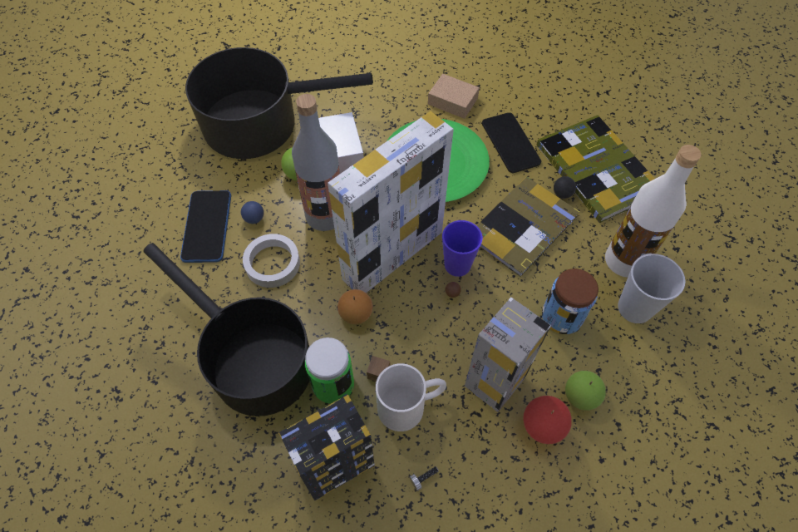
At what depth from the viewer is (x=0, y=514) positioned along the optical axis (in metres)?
0.95

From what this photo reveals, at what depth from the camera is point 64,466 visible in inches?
38.90

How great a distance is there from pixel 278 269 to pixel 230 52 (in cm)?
47.9

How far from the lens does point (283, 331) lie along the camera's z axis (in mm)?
1101

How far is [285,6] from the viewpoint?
1539 millimetres

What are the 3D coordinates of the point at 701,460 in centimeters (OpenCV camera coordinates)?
(47.4, 30.5, 99.6)

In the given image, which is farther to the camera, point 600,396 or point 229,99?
point 229,99

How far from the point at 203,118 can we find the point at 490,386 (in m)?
0.74

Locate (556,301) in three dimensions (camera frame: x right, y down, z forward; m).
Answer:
(0.255, 0.057, 1.032)

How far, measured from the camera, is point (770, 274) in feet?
3.83

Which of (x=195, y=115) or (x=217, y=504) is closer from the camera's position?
(x=217, y=504)

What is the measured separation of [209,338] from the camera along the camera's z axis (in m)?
1.03

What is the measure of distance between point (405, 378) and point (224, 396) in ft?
0.91

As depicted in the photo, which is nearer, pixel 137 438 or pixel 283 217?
pixel 137 438

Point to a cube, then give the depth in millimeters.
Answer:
[376,367], 1040 millimeters

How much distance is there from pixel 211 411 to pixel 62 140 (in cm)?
69.6

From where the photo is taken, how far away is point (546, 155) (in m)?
1.30

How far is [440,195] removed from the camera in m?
1.09
